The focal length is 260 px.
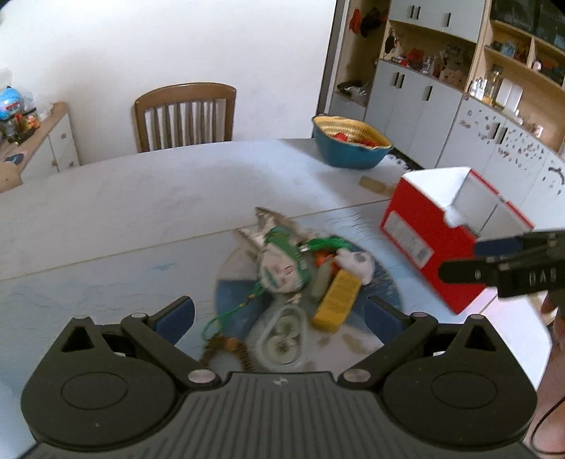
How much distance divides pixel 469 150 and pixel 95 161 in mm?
2497

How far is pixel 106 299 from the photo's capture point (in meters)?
0.277

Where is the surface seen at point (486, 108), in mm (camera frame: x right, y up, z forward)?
(1551, 949, 1357)

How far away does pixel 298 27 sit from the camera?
102.1cm

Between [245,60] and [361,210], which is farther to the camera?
[245,60]

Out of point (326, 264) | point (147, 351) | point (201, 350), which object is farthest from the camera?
point (326, 264)

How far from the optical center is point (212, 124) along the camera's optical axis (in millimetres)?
1154

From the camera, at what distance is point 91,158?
1.006m

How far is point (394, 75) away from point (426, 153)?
0.847 m

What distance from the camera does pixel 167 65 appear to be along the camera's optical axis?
91.6 cm

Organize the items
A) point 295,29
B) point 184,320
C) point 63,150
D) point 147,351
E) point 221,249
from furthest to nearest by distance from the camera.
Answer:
point 295,29 > point 63,150 > point 221,249 > point 184,320 > point 147,351

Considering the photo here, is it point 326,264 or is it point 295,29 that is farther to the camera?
point 295,29

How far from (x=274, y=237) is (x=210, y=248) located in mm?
115

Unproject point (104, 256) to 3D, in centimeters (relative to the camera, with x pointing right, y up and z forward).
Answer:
(-25.8, -3.2, 32.5)

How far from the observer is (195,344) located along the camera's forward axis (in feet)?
0.858

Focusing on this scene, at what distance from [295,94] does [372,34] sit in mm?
2158

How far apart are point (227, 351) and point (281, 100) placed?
133.8cm

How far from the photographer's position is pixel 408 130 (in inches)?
84.24

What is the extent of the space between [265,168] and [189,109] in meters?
0.791

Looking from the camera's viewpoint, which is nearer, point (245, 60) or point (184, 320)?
point (184, 320)

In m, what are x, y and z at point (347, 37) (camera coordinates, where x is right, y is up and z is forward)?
(0.798, 2.341, 2.426)

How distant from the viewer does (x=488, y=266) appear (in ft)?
0.480

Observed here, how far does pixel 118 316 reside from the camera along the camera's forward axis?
0.869 ft
